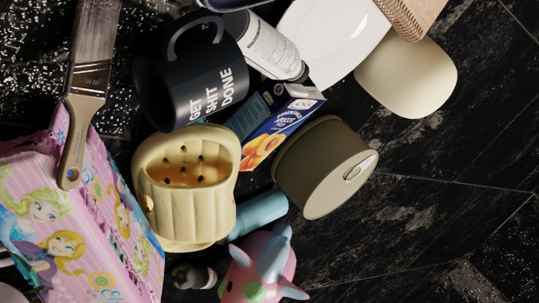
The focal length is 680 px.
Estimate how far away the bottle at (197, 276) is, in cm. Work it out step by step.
Opposite edges: (170, 276), (218, 276)
Real span: about 6.9 cm
Span in pixels = 218 - 170 = 48 px
Distance from the camera = focal length * real span / span in pixels = 680 * 6.9 / 48 = 97.8 cm
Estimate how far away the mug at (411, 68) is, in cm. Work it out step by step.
Opposite edges: (377, 45), (443, 104)
Real span: about 11.0 cm
Span in pixels = sqrt((443 - 377)^2 + (104 - 45)^2) = 89 px
Distance from the camera = focal length * real span / span in pixels = 680 * 11.0 / 89 = 84.0 cm
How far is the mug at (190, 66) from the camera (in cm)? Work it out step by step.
Opposite edges: (136, 98), (241, 50)
Real span: about 9.7 cm
Span in pixels = sqrt((241 - 136)^2 + (98 - 50)^2) = 115 px
Distance from the camera = focal length * real span / span in pixels = 680 * 9.7 / 115 = 57.4 cm
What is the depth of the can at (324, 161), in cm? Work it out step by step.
Opposite edges: (288, 198), (358, 135)
Real span: about 12.7 cm
Span in pixels = sqrt((358 - 288)^2 + (198 - 135)^2) = 94 px
Distance from the camera = focal length * real span / span in pixels = 680 * 12.7 / 94 = 91.9 cm
